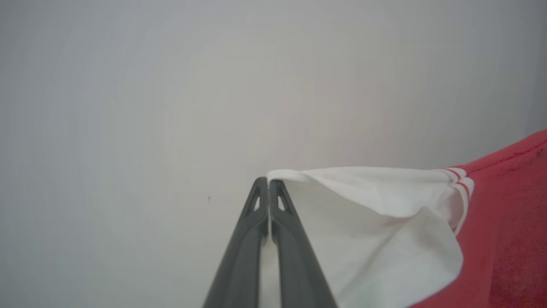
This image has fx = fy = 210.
In this image, the depth of pixel (291,52) is roughly 0.381 m.
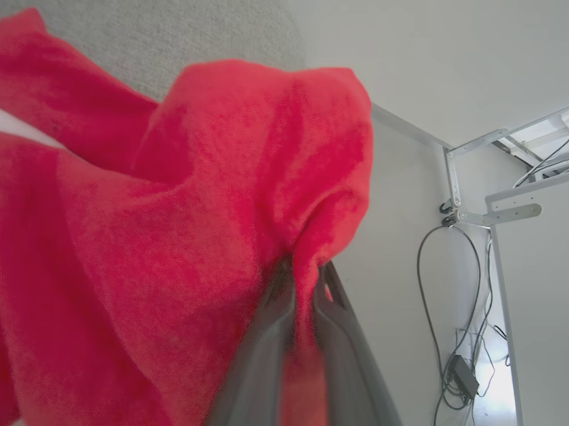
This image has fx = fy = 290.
In this image, the depth of pixel (187,54) is roughly 0.203 m.
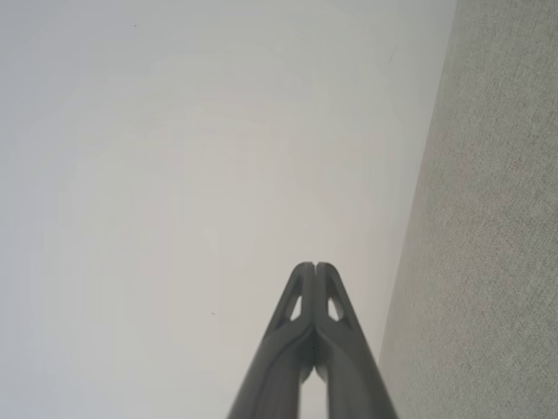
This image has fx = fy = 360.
In this image, the depth of pixel (431,404) is roughly 0.329 m.
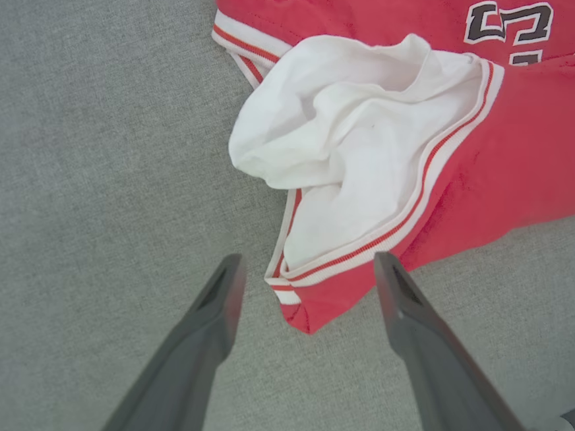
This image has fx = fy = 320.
In this image, the depth of pixel (483,133) is roughly 0.199 m.
